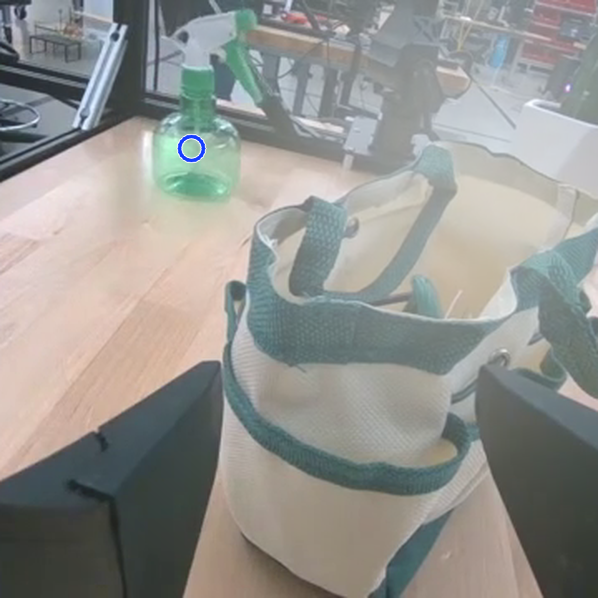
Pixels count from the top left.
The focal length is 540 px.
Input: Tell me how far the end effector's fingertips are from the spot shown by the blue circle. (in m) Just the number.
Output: 0.448
